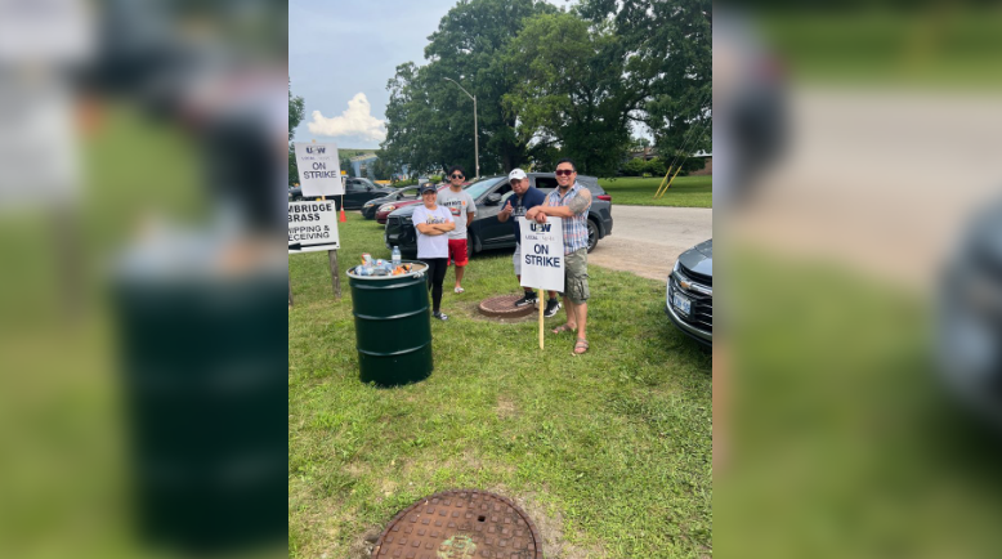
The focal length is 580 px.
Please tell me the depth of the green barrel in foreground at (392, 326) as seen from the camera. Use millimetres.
4554 mm.

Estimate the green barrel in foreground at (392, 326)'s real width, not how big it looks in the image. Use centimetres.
59.7 cm.

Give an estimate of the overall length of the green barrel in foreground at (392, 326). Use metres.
0.864 m.

